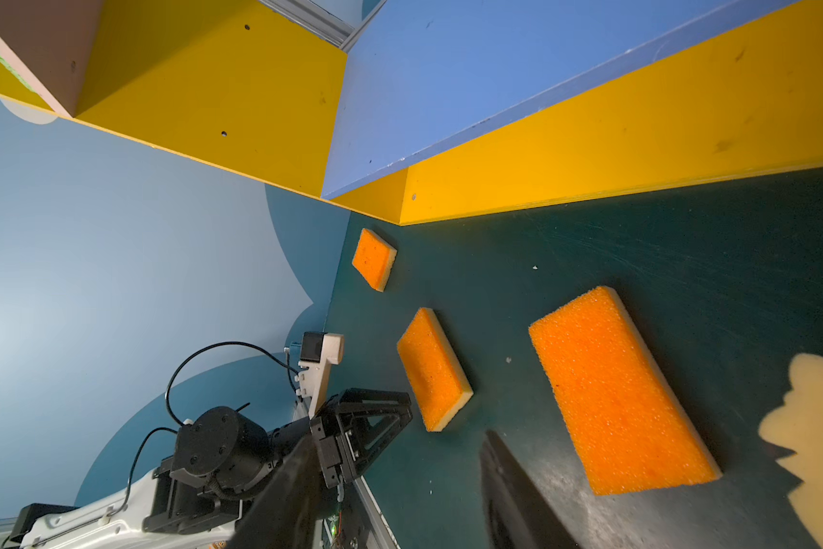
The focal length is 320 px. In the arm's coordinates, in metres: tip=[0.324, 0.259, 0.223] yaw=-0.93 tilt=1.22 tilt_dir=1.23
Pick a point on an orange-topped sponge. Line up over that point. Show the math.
Orange-topped sponge: pixel (637, 444)
Going straight down, the gripper lands at: (661, 434)
Gap right in the image ≈ -0.014 m
Gap up in the image ≈ -0.006 m
Image right, in the arm's axes = (cos(yaw), sin(yaw)) = (cos(-0.93), sin(-0.93)) = (0.598, -0.802)
Image up, in the arm's axes = (-sin(yaw), cos(yaw)) = (0.802, 0.598)
Move = gap right · image right + gap up · image up = -0.014 · (0.598, -0.802) + (-0.006) · (0.802, 0.598) = (-0.013, 0.008) m
New position = tip + move = (0.324, 0.259) + (-0.013, 0.008) = (0.311, 0.267) m
Distance to move = √((-0.013)² + 0.008²) = 0.015 m
Lined up before moving (within 0.02 m)? 0.015 < 0.02, so yes
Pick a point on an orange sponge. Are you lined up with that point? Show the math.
Orange sponge: pixel (435, 374)
Going straight down, the gripper lands at: (661, 434)
Gap right in the image ≈ -0.195 m
Gap up in the image ≈ 0.053 m
Image right, in the arm's axes = (cos(yaw), sin(yaw)) = (cos(-0.93), sin(-0.93)) = (0.598, -0.802)
Image up, in the arm's axes = (-sin(yaw), cos(yaw)) = (0.802, 0.598)
Move = gap right · image right + gap up · image up = -0.195 · (0.598, -0.802) + 0.053 · (0.802, 0.598) = (-0.074, 0.188) m
New position = tip + move = (0.324, 0.259) + (-0.074, 0.188) = (0.250, 0.447) m
Distance to move = √((-0.074)² + 0.188²) = 0.202 m
Lined up (within 0.02 m)? 0.202 ≥ 0.02, so no
